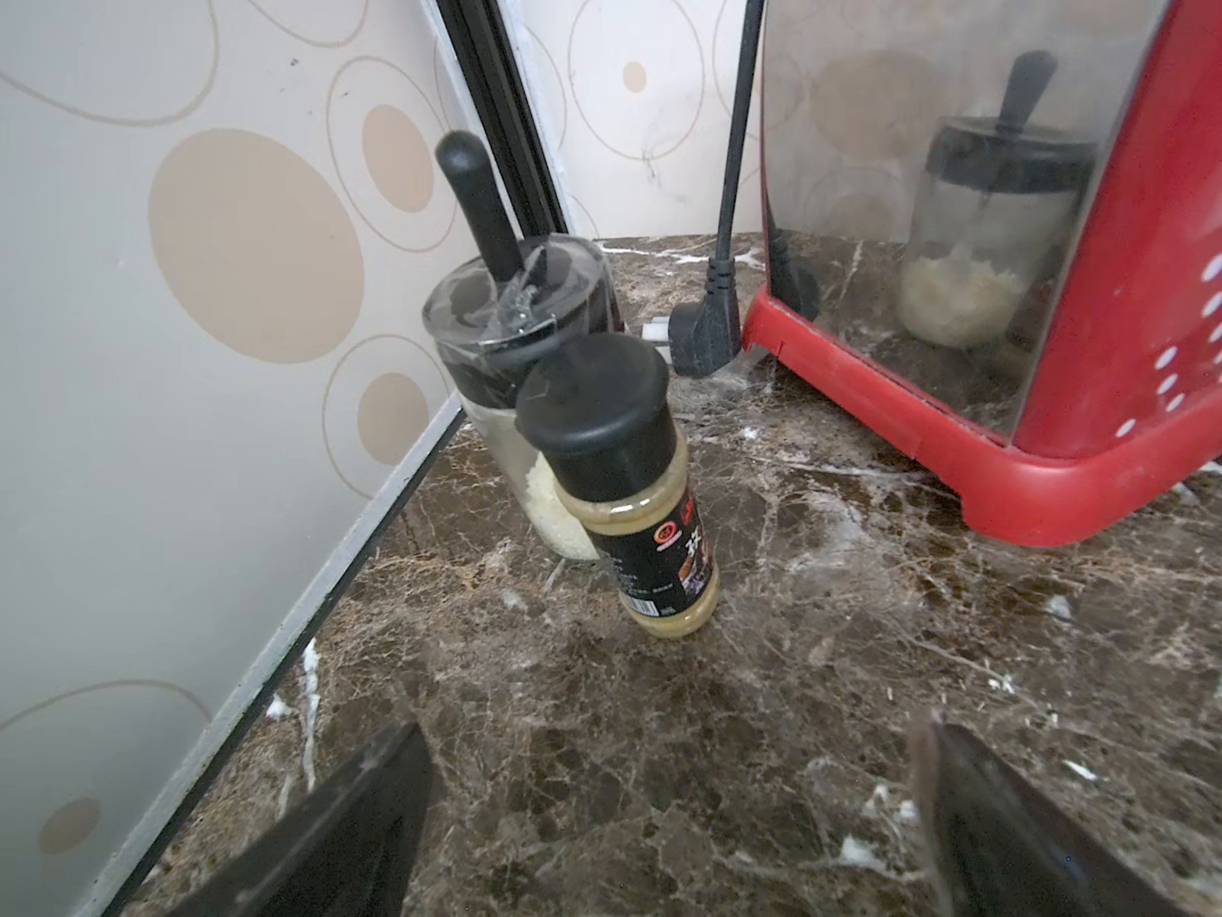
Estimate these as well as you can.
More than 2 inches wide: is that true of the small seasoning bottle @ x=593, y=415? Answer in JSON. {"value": false}
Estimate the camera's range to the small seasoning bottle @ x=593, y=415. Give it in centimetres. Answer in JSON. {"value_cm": 12.6}
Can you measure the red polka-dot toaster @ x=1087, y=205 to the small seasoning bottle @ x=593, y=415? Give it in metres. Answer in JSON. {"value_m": 0.126}
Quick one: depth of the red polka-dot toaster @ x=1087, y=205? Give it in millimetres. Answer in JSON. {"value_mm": 121}
